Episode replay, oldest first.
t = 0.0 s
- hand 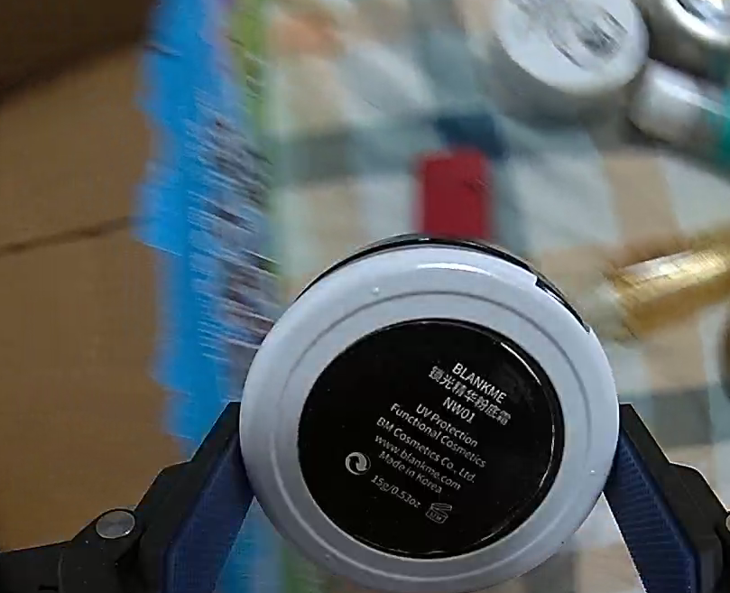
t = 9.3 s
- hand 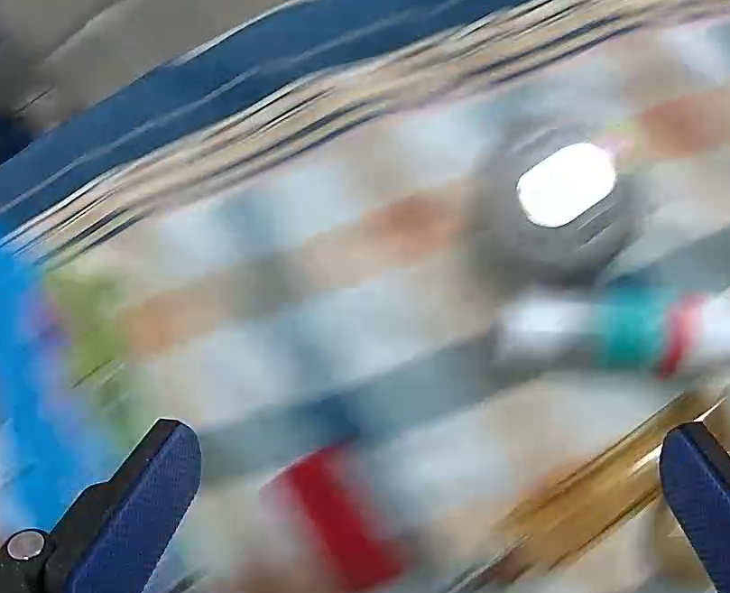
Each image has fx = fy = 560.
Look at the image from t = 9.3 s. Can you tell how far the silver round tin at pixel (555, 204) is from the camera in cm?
21.7

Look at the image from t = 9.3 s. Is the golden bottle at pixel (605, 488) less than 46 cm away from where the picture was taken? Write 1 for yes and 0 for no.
1

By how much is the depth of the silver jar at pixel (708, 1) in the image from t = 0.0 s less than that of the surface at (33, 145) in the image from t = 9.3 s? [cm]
12.8

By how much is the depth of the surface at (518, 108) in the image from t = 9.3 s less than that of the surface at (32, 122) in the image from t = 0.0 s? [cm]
6.4

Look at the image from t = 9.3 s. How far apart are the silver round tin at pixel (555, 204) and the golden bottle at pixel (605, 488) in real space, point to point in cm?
13.3

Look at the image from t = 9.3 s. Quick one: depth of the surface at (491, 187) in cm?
23.2

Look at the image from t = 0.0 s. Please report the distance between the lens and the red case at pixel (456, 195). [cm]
25.9

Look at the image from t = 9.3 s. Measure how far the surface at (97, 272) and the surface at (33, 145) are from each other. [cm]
12.0

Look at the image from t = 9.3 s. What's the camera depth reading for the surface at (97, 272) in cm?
29.2

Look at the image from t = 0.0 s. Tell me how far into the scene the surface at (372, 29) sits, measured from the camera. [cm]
27.9

